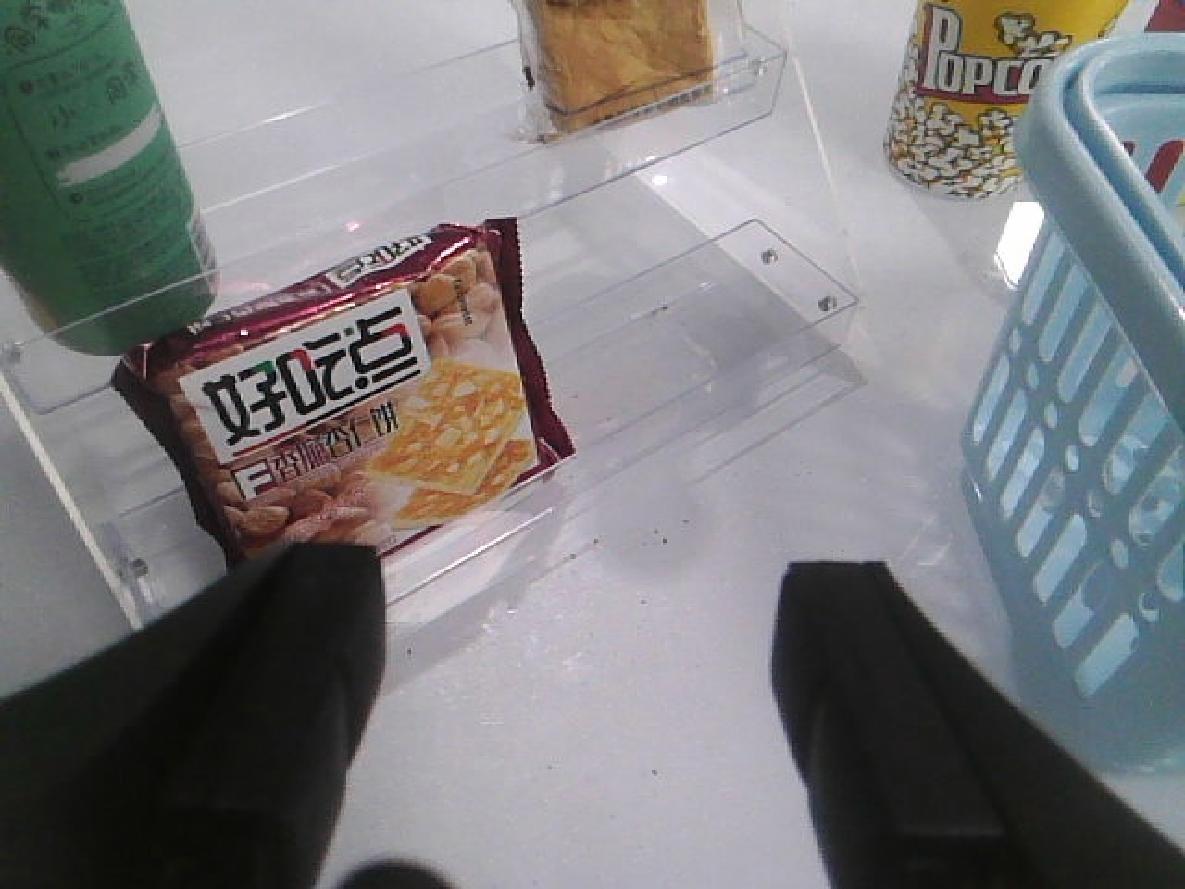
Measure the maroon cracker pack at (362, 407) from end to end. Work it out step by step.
Real span ~ 13.5 cm
Endpoints: (185, 481), (529, 339)
Apparent span = sqrt((529 - 185)**2 + (481 - 339)**2) = 372 px
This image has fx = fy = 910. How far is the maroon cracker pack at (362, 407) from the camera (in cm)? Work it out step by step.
Distance from the camera = focal length * real span / apparent span = 910 * 13.5 / 372 = 33.0 cm
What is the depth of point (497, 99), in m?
0.62
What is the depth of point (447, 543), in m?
0.40
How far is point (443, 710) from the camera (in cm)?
35.0
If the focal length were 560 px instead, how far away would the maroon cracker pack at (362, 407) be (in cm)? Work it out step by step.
Distance from the camera = focal length * real span / apparent span = 560 * 13.5 / 372 = 20.3 cm
